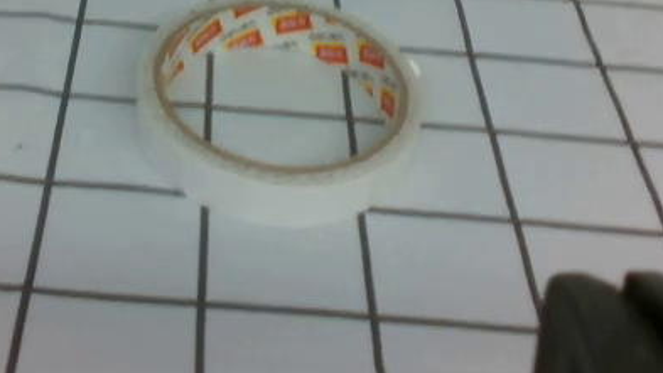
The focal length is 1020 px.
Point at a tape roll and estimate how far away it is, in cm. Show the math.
Position in the image: (247, 188)
Edges: (137, 113), (419, 113)
Apparent size = 419 - 137 = 282 px
True size: about 9.7 cm
Depth = focal length * true size / apparent size = 1020 * 9.7 / 282 = 35.1 cm
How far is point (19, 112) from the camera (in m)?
0.358
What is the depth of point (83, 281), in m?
0.307
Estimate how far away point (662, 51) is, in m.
0.423
